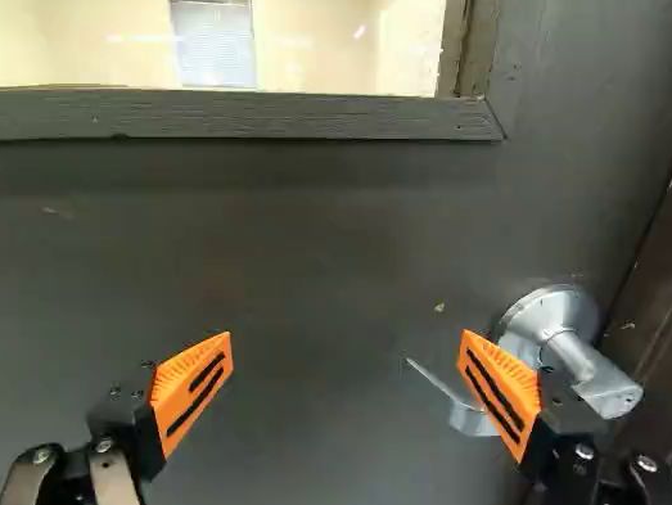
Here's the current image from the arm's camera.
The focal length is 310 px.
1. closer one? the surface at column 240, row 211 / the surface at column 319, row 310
The surface at column 240, row 211
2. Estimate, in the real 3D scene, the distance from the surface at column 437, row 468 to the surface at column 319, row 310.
About 22.1 centimeters
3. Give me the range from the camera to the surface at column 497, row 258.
About 21.0 centimeters
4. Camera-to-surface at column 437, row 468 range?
About 28.5 centimeters
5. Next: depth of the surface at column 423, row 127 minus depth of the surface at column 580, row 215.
About -4.6 centimeters
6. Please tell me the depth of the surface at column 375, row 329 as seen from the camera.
About 21.4 centimeters
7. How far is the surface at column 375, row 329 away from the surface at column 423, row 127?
About 13.1 centimeters
